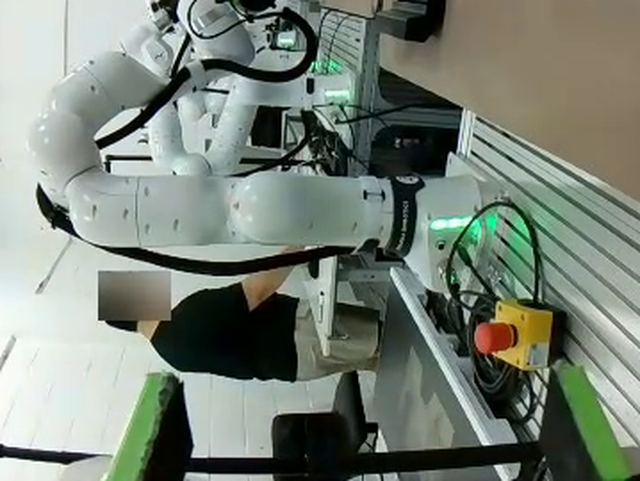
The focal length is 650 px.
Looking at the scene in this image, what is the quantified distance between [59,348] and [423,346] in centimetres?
351.9

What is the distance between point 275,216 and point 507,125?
41.4 centimetres

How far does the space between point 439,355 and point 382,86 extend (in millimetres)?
1207

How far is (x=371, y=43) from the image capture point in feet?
6.270

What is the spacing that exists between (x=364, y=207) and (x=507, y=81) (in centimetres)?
40.7

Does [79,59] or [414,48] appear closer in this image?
[414,48]

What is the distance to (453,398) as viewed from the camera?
0.964 meters

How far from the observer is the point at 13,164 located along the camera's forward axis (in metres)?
5.187

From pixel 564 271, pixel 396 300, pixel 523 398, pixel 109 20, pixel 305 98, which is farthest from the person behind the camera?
pixel 109 20

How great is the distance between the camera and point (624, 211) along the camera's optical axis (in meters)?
0.636

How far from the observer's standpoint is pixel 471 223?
37.65 inches

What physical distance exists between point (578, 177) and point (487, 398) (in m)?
0.379

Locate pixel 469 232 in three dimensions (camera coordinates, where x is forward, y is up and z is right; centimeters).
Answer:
(98.0, 1.1, 23.2)

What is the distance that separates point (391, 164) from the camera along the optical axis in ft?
6.912

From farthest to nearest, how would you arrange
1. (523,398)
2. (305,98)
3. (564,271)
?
(305,98), (523,398), (564,271)

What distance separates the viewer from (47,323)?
4.263 metres

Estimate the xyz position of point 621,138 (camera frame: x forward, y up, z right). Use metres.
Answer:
(0.409, 0.069, 0.209)

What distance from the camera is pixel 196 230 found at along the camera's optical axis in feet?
3.128

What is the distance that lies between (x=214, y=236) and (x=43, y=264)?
4.583 metres

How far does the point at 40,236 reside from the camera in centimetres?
547.6

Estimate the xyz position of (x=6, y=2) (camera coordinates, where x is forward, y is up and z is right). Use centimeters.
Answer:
(459.3, 190.9, -259.3)

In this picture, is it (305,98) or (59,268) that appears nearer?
(305,98)

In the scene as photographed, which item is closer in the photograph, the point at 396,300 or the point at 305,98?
the point at 396,300
